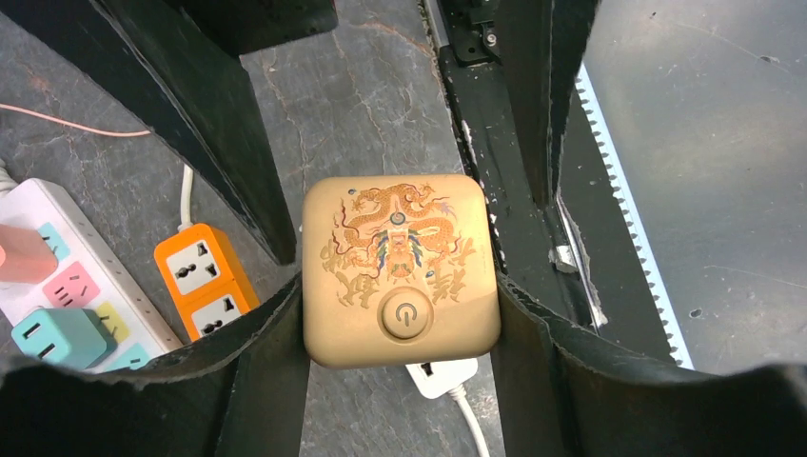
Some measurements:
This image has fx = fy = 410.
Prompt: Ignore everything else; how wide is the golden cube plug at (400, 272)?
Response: I'd say 55mm.

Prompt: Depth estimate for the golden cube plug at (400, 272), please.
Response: Estimated at 117mm.

